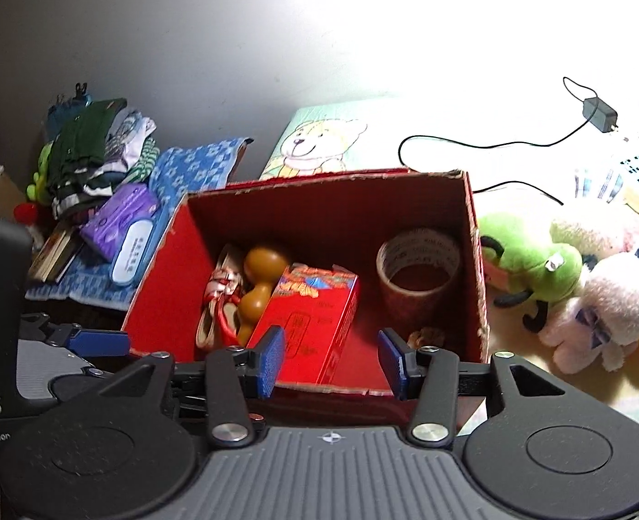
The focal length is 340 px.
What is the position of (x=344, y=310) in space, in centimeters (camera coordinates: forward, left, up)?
(32.6, -2.4, -4.9)

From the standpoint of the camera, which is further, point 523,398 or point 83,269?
point 83,269

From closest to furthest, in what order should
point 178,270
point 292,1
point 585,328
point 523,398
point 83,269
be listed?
point 523,398 < point 585,328 < point 178,270 < point 292,1 < point 83,269

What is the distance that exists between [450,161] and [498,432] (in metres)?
0.498

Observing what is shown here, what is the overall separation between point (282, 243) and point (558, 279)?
30.0 centimetres

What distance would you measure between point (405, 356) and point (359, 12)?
0.635m

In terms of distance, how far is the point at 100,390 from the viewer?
2.49 inches

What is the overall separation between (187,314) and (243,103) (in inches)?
21.89

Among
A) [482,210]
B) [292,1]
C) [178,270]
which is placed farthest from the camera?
[292,1]

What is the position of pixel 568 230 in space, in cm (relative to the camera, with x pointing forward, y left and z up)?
(26.6, -24.1, 2.7)

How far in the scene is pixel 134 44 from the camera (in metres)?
0.610

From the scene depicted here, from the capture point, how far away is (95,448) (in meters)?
0.044

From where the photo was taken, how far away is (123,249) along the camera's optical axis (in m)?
0.566

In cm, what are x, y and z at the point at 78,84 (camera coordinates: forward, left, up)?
(69.1, 69.2, 48.6)

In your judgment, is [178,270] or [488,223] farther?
[178,270]

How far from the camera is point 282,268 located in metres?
0.382

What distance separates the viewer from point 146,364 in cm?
8.1

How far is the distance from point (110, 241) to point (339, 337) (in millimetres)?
494

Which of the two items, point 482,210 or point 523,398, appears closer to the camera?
point 523,398

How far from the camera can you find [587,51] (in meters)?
0.415

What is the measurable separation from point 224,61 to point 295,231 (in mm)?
510

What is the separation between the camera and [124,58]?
0.642 meters

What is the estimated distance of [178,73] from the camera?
0.674 meters
